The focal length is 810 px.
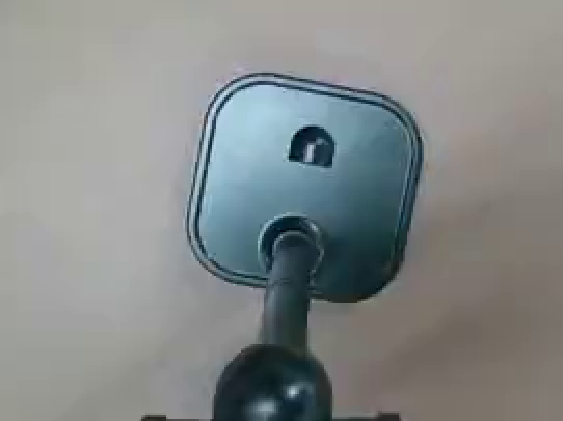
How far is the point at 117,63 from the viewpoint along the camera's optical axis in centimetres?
47.2

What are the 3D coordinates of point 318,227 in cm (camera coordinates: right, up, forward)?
(2.2, -0.9, 45.6)

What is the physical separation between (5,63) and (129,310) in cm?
16.1

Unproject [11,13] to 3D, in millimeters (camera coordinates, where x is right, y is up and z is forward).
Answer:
(-156, 115, 473)

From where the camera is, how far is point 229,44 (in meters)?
0.470

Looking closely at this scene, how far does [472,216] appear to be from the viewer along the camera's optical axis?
1.543 ft

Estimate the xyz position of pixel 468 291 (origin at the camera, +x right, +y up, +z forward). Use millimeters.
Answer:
(111, -48, 472)

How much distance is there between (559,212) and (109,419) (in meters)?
0.294

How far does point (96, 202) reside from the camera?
0.476m

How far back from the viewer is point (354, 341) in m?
0.475

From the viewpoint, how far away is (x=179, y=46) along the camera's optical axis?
0.471 m

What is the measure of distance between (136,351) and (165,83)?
158mm

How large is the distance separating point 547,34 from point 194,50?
0.681 feet

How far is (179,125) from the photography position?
1.551ft

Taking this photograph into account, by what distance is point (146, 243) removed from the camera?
1.563ft

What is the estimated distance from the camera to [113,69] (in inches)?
18.60

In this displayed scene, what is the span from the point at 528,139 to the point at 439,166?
0.055 meters

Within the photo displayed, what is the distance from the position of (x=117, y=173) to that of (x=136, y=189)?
0.015 m
